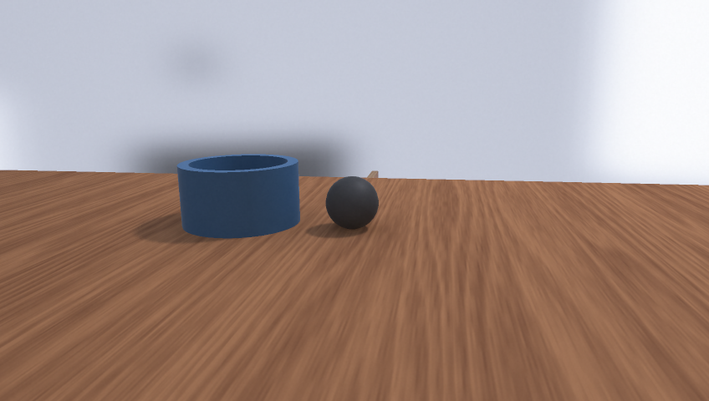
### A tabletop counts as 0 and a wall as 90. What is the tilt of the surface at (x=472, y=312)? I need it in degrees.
About 0 degrees.

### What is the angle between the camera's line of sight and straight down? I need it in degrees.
About 77 degrees.

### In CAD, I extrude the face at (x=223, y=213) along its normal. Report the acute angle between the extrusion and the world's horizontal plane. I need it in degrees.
About 0 degrees.

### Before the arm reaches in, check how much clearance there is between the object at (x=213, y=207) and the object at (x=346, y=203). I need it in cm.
About 2.5 centimetres.

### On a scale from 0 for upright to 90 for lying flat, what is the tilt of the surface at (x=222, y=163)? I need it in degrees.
About 0 degrees.

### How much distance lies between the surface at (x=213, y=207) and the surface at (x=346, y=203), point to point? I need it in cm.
About 9.4 centimetres.

